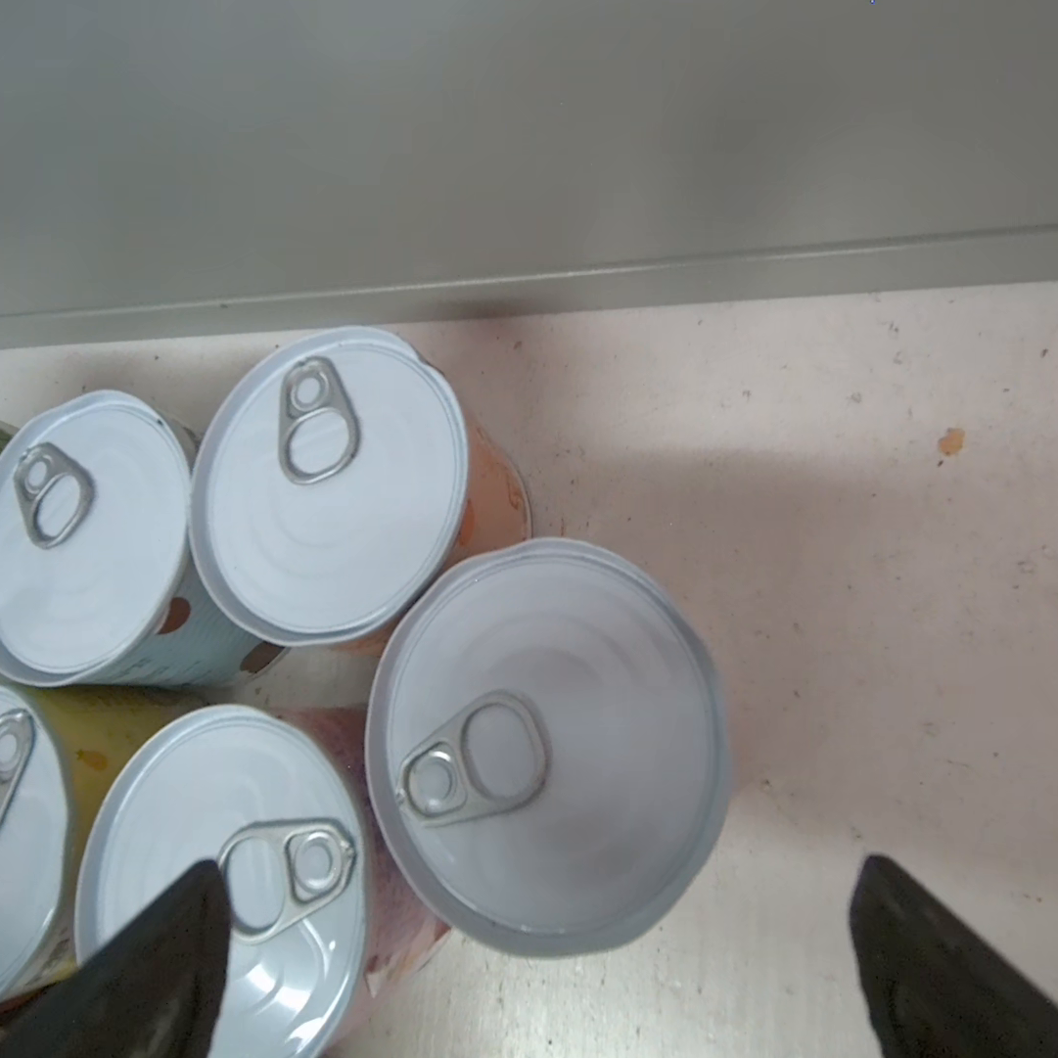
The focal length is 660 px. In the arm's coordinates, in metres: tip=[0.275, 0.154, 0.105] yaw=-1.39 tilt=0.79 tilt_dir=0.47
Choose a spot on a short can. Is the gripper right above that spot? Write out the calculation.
Short can: pixel (548, 748)
Where the gripper would land: (572, 850)
Error right in the picture: about -0.004 m
Error up in the picture: about 0.018 m
Picture right, in the arm's axes = (cos(yaw), sin(yaw)) = (cos(-1.39), sin(-1.39)) = (0.180, -0.984)
Picture up, in the arm's axes = (-sin(yaw), cos(yaw)) = (0.984, 0.180)
Move = error right * picture right + error up * picture up = -0.004 * (0.180, -0.984) + 0.018 * (0.984, 0.180) = (0.017, 0.007) m
Target = tip + move = (0.275, 0.154) + (0.017, 0.007) = (0.292, 0.161) m
Distance to move = sqrt(0.017^2 + 0.007^2) = 0.018 m
Lined up (within 0.02 m)? 0.018 < 0.02, so yes
